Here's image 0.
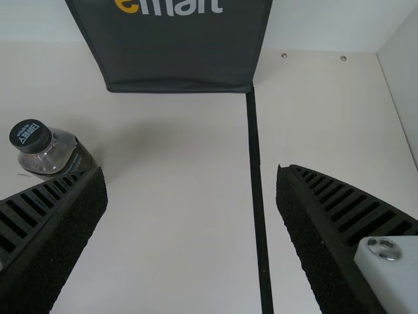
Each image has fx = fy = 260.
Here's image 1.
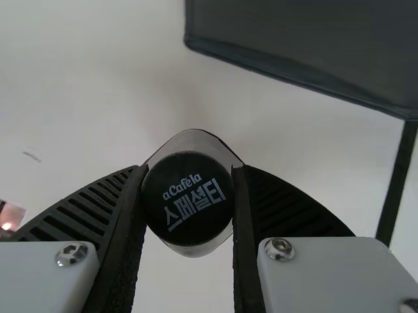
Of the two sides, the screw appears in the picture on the left.
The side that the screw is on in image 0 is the right.
